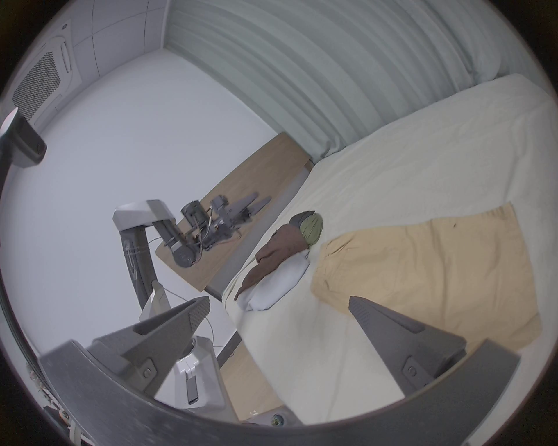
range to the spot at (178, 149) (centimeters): 95.2
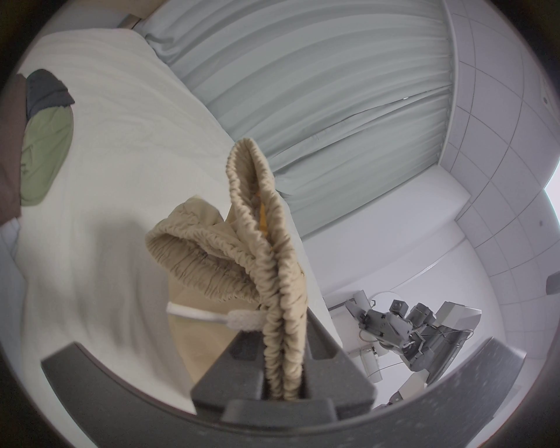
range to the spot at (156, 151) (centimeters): 27.3
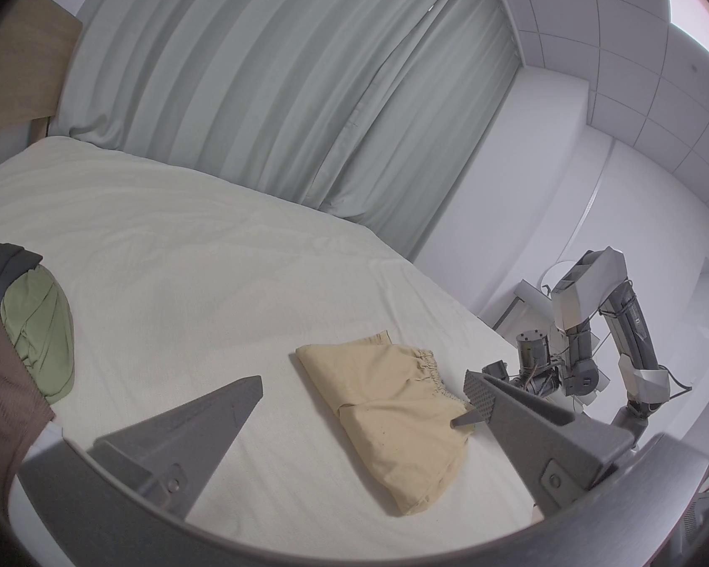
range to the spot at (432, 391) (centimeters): 33.4
